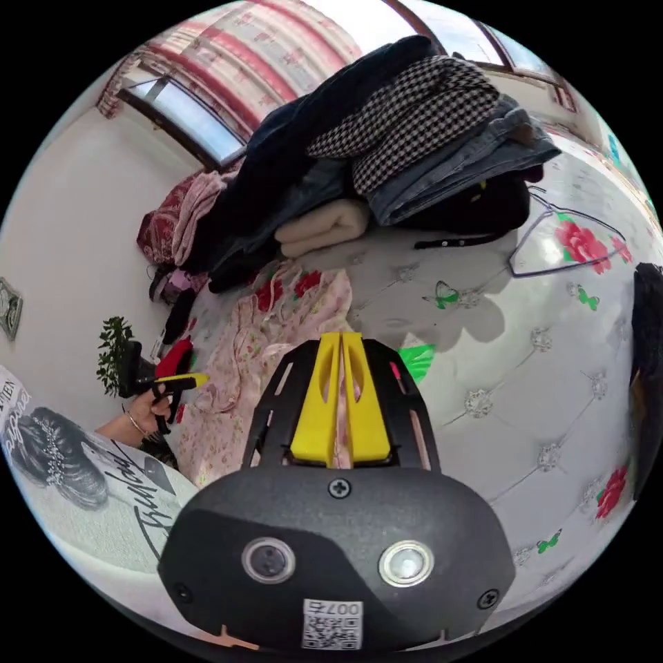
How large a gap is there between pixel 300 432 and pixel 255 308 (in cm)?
51.1

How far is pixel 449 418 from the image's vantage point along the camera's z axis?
0.620ft

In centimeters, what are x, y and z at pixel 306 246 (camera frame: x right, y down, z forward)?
(-6.8, -23.2, 45.7)

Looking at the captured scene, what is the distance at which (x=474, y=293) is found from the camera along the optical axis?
228 mm

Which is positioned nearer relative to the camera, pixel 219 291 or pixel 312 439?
pixel 312 439

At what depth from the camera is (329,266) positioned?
1.378 ft

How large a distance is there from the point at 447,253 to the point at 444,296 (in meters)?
0.09

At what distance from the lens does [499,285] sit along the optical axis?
0.21 metres

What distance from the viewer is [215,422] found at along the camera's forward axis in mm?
400

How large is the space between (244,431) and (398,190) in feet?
1.63

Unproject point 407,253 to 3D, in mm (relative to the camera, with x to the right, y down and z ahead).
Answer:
(134, -156, 322)

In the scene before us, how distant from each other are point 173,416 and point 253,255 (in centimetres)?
67.5

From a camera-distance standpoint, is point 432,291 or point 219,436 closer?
point 432,291

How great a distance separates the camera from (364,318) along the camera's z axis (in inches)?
12.29

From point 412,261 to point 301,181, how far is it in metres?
0.26

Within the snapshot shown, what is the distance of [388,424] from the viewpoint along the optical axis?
0.218 feet

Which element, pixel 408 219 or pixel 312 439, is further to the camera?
pixel 408 219

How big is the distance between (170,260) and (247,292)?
2.697 feet

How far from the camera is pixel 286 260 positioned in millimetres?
528

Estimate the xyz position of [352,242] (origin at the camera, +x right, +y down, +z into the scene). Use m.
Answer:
(0.043, -0.221, 0.414)

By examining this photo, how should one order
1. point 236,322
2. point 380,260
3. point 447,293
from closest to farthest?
1. point 447,293
2. point 380,260
3. point 236,322

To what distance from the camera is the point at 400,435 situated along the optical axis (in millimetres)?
62

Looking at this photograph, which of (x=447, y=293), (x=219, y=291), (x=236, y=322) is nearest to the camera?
(x=447, y=293)
